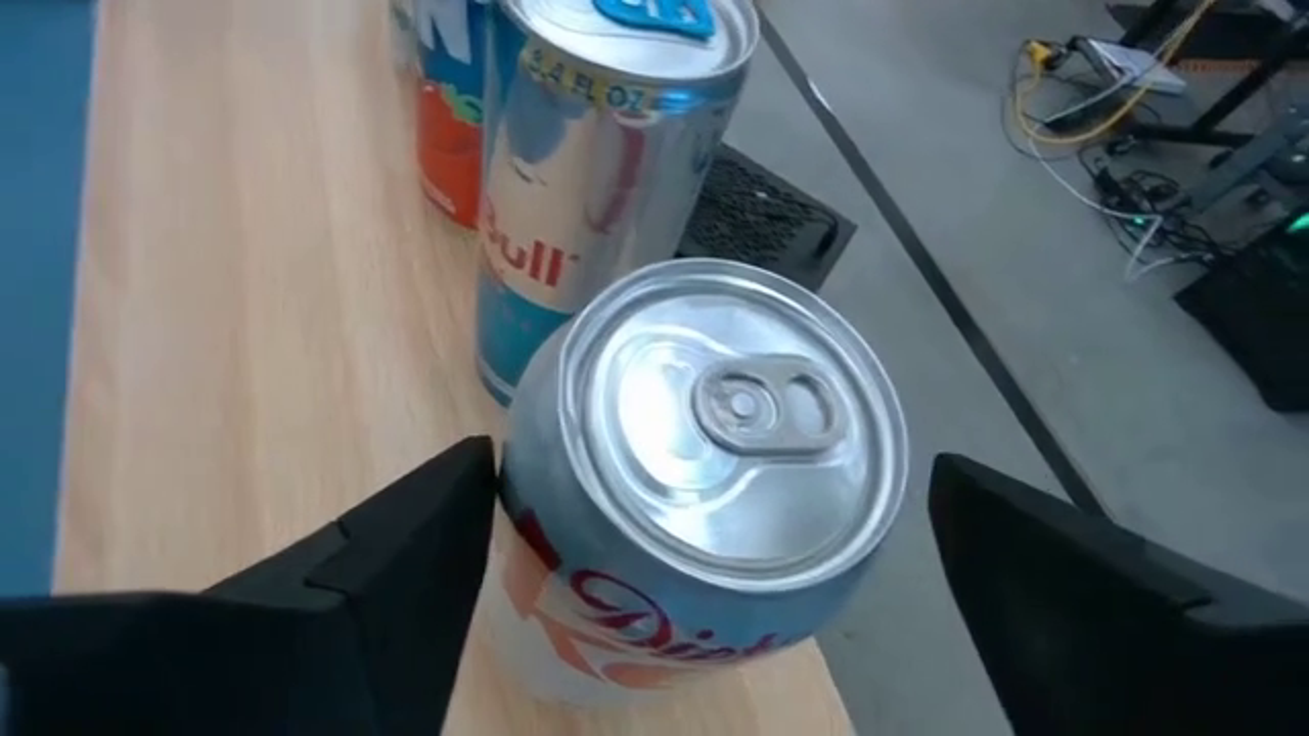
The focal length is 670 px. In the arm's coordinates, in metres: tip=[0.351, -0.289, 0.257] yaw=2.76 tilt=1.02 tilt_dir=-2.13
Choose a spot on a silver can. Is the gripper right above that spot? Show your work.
Silver can: pixel (696, 491)
Spot straight below the gripper: (727, 483)
Error right in the image: about -0.013 m
Error up in the image: about -0.012 m
Image right, in the arm's axes = (cos(yaw), sin(yaw)) = (cos(2.76), sin(2.76)) = (-0.928, 0.372)
Image up, in the arm's axes = (-sin(yaw), cos(yaw)) = (-0.372, -0.928)
Move = error right * image right + error up * image up = -0.013 * (-0.928, 0.372) + (-0.012) * (-0.372, -0.928) = (0.017, 0.006) m
Target = tip + move = (0.351, -0.289) + (0.017, 0.006) = (0.368, -0.283) m
Distance to move = sqrt(0.017^2 + 0.006^2) = 0.018 m
Lined up (within 0.02 m)? 0.018 < 0.02, so yes
